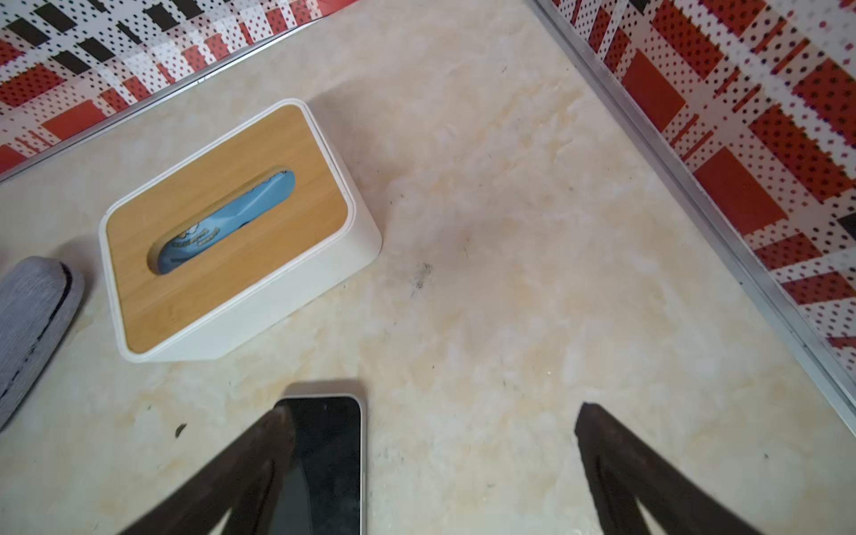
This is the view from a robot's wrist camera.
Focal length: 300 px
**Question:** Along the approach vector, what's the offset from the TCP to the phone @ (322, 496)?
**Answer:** approximately 5.5 centimetres

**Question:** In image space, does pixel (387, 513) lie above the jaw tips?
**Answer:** no

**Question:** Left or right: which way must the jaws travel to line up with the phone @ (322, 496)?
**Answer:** left

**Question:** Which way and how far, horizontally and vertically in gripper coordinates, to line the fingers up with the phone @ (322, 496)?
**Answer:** 7.6 centimetres left, 13.9 centimetres down

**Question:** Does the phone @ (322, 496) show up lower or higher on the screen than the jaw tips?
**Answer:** lower

